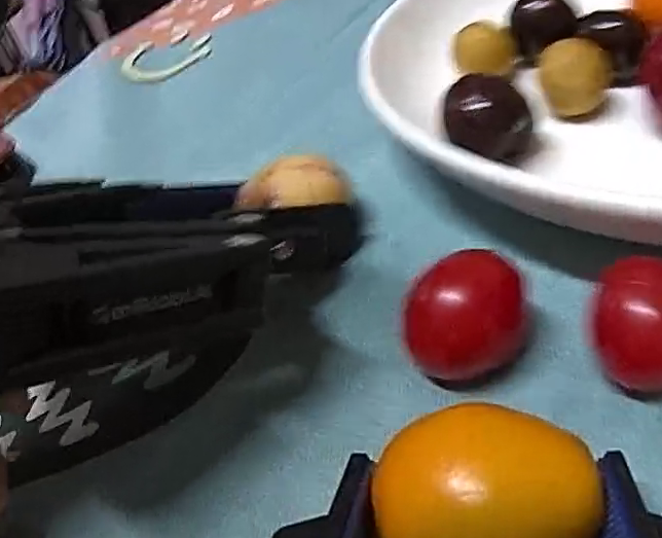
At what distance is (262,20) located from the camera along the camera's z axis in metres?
0.39

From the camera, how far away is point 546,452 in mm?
95

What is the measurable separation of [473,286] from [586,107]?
0.10m

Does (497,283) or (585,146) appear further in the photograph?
(585,146)

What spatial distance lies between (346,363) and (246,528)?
2.02 inches

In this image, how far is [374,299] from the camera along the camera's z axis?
18.1 cm

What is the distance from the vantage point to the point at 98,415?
7.32 inches

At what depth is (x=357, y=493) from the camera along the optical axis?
0.347ft

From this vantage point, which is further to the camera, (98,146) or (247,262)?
(98,146)

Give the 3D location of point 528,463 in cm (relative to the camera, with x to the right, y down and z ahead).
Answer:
(3.1, 3.1, 9.4)

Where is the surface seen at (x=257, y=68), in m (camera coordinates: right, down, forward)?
(-0.043, -0.107, 0.329)

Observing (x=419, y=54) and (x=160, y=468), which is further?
(x=419, y=54)

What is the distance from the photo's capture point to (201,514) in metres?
0.15

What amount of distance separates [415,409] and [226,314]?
5.2 centimetres

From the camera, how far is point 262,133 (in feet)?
0.90

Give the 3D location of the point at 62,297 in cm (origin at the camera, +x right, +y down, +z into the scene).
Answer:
(-4.8, 0.4, 10.4)

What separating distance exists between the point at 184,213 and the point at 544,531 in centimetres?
15.0

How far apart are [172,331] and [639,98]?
0.18m

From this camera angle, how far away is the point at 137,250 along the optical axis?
119 mm

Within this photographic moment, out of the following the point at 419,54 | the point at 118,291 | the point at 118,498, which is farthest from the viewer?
the point at 419,54

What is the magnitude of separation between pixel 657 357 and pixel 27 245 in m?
0.13

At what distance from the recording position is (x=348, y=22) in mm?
338

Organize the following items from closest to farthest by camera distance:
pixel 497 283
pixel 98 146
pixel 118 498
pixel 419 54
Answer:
pixel 497 283
pixel 118 498
pixel 419 54
pixel 98 146
